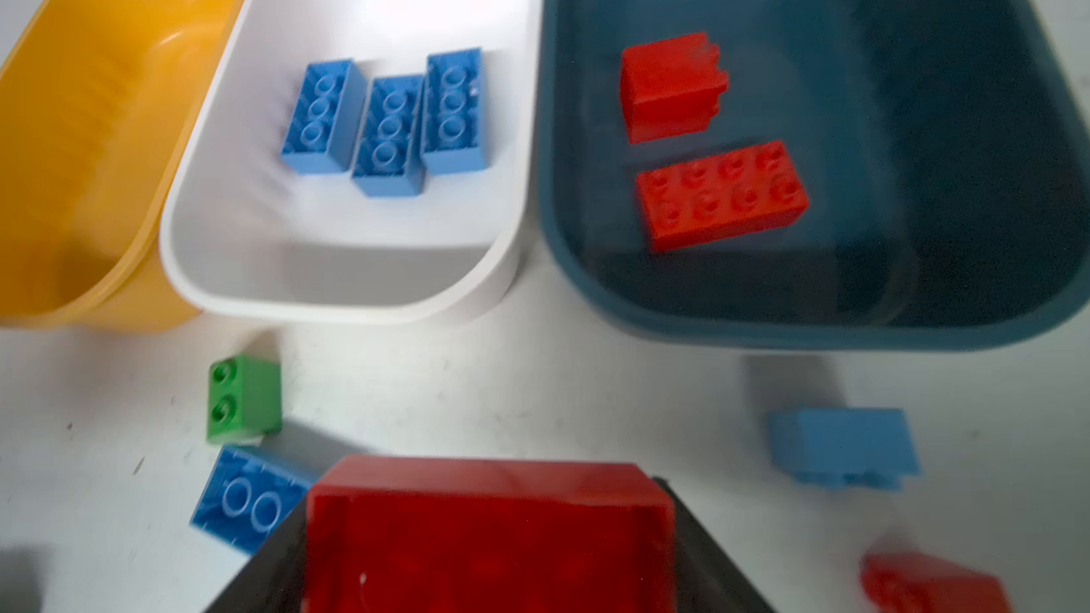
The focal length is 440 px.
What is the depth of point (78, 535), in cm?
21.9
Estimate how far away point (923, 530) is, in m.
0.156
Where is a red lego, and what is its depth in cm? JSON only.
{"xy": [727, 195], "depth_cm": 19.0}
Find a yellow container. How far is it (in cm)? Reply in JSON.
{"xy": [29, 235], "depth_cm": 27.5}
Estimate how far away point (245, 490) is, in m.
0.193
